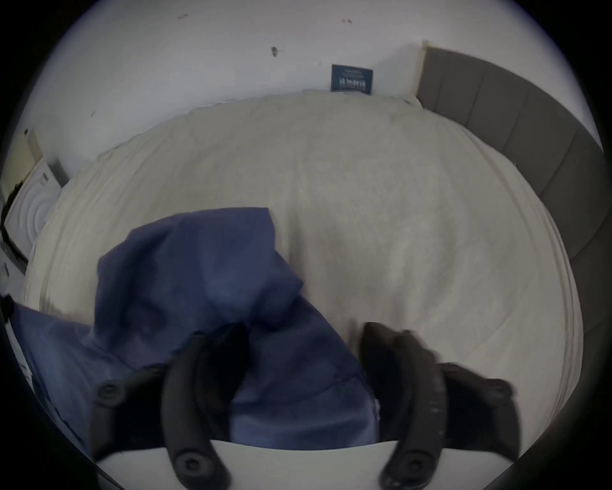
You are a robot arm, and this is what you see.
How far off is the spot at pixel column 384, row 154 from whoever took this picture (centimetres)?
About 19.9 cm.
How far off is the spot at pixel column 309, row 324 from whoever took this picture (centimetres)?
About 10.4 cm.
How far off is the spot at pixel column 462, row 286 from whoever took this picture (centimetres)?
About 10.9 cm.
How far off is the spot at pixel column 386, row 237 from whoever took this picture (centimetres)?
About 13.3 cm.
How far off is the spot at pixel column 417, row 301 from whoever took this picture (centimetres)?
About 10.7 cm.
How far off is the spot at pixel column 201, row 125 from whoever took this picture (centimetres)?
About 29.5 cm.
